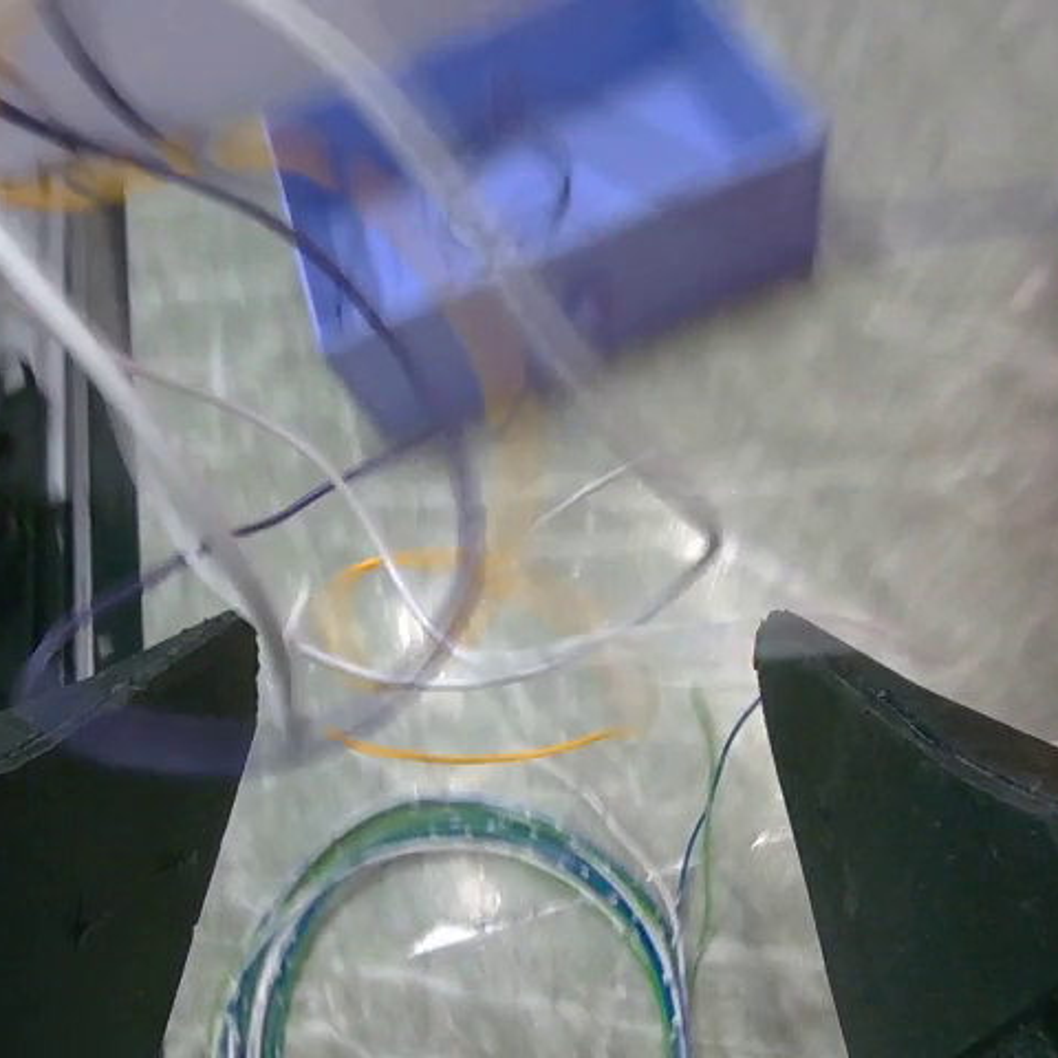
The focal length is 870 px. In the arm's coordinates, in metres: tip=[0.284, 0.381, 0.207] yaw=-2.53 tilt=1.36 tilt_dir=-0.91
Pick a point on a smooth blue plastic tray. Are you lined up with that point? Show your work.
Smooth blue plastic tray: pixel (644, 155)
Where the gripper would land if lowered vertically: (651, 816)
Gap right in the picture ~ 0.017 m
Gap up in the picture ~ 0.339 m
Picture right, in the arm's axes = (cos(yaw), sin(yaw)) = (cos(-2.53), sin(-2.53)) = (-0.819, -0.574)
Picture up, in the arm's axes = (-sin(yaw), cos(yaw)) = (0.574, -0.819)
Move = gap right * picture right + gap up * picture up = 0.017 * (-0.819, -0.574) + 0.339 * (0.574, -0.819) = (0.181, -0.287) m
Goal = tip + move = (0.284, 0.381) + (0.181, -0.287) = (0.465, 0.094) m
Distance to move = sqrt(0.181**2 + (-0.287)**2) = 0.339 m
Lined up (within 0.02 m)? 0.339 >= 0.02, so no
